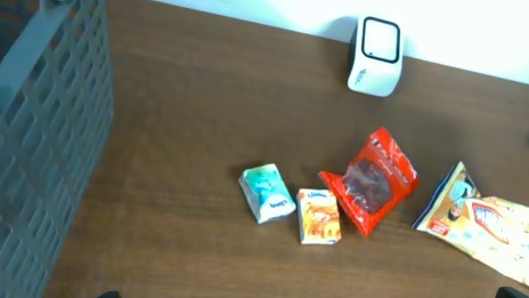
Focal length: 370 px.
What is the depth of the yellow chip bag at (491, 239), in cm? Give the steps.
Real span: about 10.8 cm
Endpoints: (480, 261), (510, 202)
Apparent span = sqrt((510 - 480)^2 + (261 - 202)^2) = 66 px
Distance = focal length * real span / apparent span = 370 * 10.8 / 66 = 60.5 cm
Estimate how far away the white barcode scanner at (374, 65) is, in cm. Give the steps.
Real span: about 13.5 cm
Endpoints: (373, 95), (377, 18)
Apparent span = sqrt((377 - 373)^2 + (95 - 18)^2) = 77 px
Distance = focal length * real span / apparent span = 370 * 13.5 / 77 = 64.9 cm
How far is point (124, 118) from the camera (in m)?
0.530
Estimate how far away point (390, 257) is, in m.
0.531
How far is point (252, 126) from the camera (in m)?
0.584
